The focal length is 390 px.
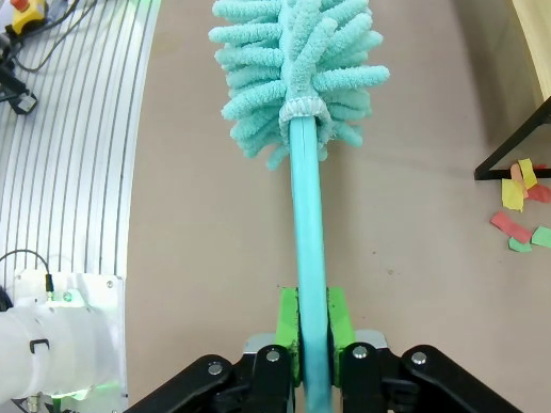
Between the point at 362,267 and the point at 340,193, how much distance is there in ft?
0.27

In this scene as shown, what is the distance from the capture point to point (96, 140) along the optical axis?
2.057 feet

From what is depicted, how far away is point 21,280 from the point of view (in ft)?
1.94

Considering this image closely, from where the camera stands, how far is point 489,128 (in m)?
0.39

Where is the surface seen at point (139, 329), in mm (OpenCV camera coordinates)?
(-156, 139, 405)

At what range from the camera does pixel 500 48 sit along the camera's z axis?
40.6cm

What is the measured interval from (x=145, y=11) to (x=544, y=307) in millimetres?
825

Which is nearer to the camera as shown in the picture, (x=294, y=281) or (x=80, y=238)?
(x=294, y=281)

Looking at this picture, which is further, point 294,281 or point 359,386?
point 294,281

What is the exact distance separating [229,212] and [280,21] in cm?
29.6

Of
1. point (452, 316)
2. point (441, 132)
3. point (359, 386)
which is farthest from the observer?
point (441, 132)

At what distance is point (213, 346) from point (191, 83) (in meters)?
0.31

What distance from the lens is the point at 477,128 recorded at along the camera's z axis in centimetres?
39.1

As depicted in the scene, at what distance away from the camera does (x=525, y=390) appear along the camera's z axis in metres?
0.33

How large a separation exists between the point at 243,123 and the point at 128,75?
59.6 centimetres

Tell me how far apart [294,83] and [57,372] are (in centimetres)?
49.6

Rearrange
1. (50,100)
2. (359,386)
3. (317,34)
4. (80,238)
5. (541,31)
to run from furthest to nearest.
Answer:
(50,100) → (80,238) → (541,31) → (317,34) → (359,386)

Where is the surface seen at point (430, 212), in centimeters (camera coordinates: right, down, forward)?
(16.2, 0.7, 38.3)

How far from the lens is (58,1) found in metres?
0.72

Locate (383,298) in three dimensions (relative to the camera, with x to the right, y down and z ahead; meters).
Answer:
(0.109, 0.094, 0.374)

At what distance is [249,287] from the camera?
1.301 feet

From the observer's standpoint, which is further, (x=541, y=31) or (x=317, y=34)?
(x=541, y=31)

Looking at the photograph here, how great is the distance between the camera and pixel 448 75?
409 mm
